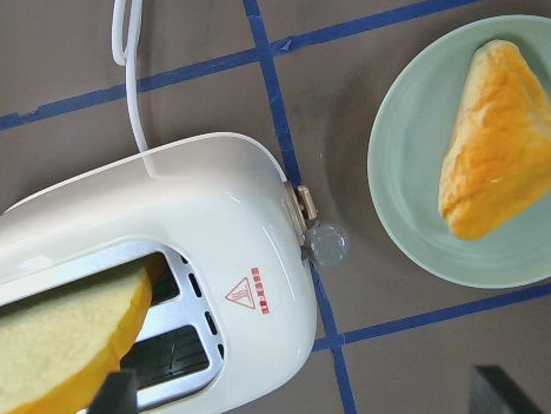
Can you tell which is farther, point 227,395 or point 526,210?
point 526,210

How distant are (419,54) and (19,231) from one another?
0.914 feet

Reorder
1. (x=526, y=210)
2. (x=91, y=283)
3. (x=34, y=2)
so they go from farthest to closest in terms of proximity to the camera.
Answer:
(x=526, y=210) → (x=34, y=2) → (x=91, y=283)

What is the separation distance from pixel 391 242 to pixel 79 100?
0.866 ft

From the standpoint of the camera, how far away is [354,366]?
464 mm

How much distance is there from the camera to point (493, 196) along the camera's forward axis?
0.39 metres

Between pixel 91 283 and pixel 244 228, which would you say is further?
pixel 91 283

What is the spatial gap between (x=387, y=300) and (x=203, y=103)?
21.6 centimetres

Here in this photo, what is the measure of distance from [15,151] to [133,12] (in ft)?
0.46

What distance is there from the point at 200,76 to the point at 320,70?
3.51 inches

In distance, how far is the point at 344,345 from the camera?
45.8 centimetres

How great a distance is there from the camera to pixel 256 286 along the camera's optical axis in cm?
26.9

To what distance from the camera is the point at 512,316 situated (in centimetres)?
45.7

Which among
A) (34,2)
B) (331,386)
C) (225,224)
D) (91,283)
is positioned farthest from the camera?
(331,386)

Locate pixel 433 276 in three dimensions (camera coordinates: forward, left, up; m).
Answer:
(0.445, -0.128, -0.056)

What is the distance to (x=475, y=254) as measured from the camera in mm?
431

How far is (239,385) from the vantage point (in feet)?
0.93

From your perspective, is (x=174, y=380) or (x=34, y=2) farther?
(x=34, y=2)

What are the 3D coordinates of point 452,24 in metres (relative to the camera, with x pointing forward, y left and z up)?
(0.395, -0.130, 0.134)

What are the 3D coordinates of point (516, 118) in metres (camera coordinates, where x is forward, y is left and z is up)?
(0.368, -0.162, 0.060)

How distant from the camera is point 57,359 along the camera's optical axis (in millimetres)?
225

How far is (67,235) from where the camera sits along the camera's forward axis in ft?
0.87

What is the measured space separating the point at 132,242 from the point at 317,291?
0.708 feet
